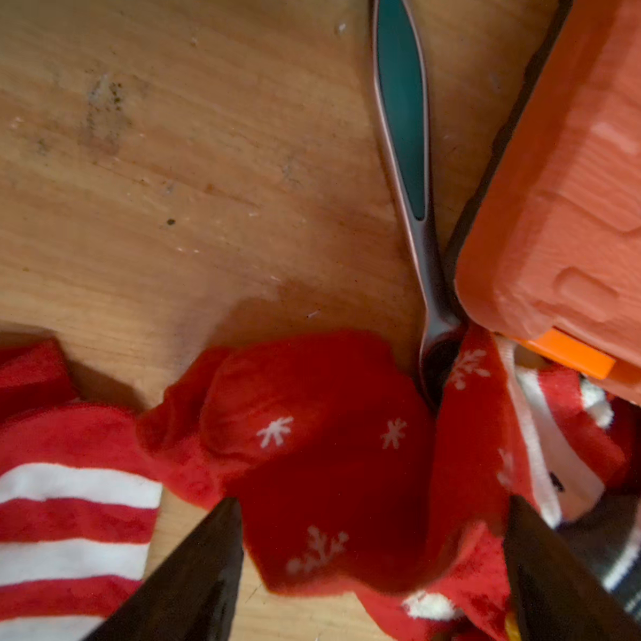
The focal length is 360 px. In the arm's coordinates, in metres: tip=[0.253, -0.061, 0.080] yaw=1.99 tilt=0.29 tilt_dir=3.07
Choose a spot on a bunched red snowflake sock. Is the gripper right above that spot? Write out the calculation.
Bunched red snowflake sock: pixel (322, 445)
Going straight down, the gripper lands at: (363, 477)
Offset right in the picture ~ -0.012 m
Offset up in the picture ~ 0.008 m
Picture right, in the arm's axes = (cos(yaw), sin(yaw)) = (cos(1.99), sin(1.99)) = (-0.407, 0.913)
Picture up, in the arm's axes = (-sin(yaw), cos(yaw)) = (-0.913, -0.407)
Move = offset right * picture right + offset up * picture up = -0.012 * (-0.407, 0.913) + 0.008 * (-0.913, -0.407) = (-0.002, -0.014) m
New position = tip + move = (0.253, -0.061) + (-0.002, -0.014) = (0.251, -0.075) m
Length of the move = sqrt((-0.002)**2 + (-0.014)**2) = 0.014 m
Lined up (within 0.02 m)? 0.014 < 0.02, so yes
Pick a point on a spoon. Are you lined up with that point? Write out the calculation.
Spoon: pixel (400, 110)
Going straight down, the gripper lands at: (363, 477)
Offset right in the picture ~ 0.018 m
Offset up in the picture ~ 0.107 m
Picture right, in the arm's axes = (cos(yaw), sin(yaw)) = (cos(1.99), sin(1.99)) = (-0.407, 0.913)
Picture up, in the arm's axes = (-sin(yaw), cos(yaw)) = (-0.913, -0.407)
Move = offset right * picture right + offset up * picture up = 0.018 * (-0.407, 0.913) + 0.107 * (-0.913, -0.407) = (-0.105, -0.027) m
New position = tip + move = (0.253, -0.061) + (-0.105, -0.027) = (0.148, -0.088) m
Length of the move = sqrt((-0.105)**2 + (-0.027)**2) = 0.108 m
Lined up (within 0.02 m)? 0.108 >= 0.02, so no
